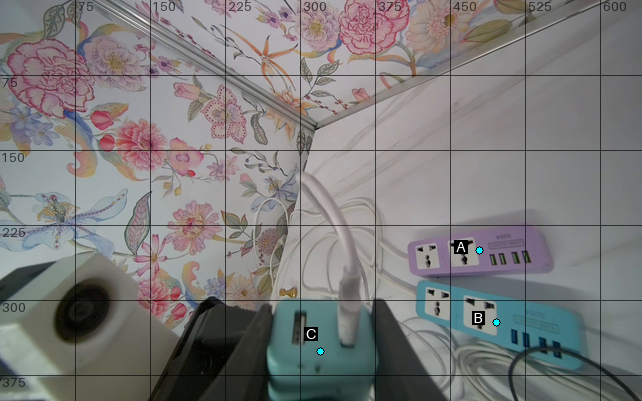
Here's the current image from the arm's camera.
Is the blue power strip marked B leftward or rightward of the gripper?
Right.
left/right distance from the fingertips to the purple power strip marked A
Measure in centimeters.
Right: 21.1 cm.
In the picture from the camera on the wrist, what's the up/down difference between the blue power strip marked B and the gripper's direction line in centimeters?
Down: 14.9 cm.
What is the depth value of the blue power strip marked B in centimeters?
Around 25.4 cm.
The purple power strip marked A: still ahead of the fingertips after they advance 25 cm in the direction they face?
No.
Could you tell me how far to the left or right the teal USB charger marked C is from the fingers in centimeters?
Right: 0.2 cm.
